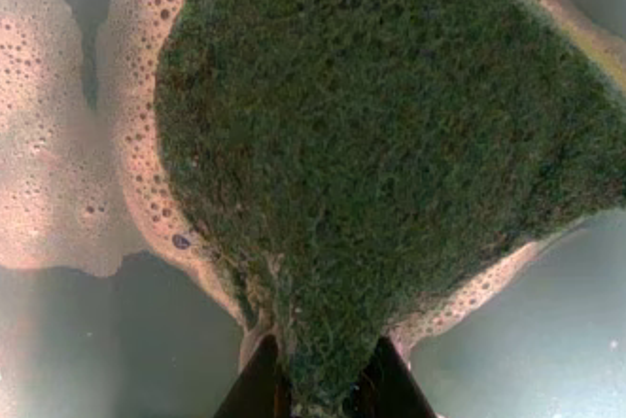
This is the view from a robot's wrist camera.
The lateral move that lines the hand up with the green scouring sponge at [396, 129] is 1.0 centimetres right.
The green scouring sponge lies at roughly 7.9 centimetres from the camera.
